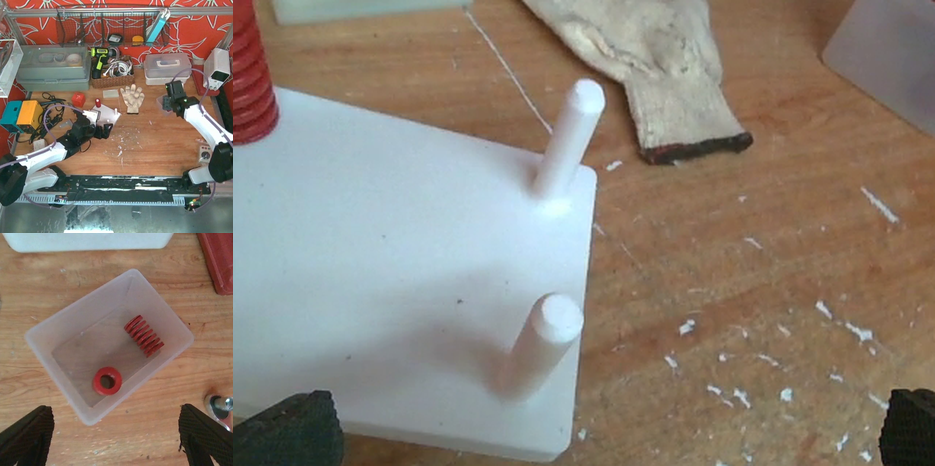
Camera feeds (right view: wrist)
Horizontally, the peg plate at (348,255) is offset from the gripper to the left.
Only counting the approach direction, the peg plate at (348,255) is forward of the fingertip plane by 9.7 cm.
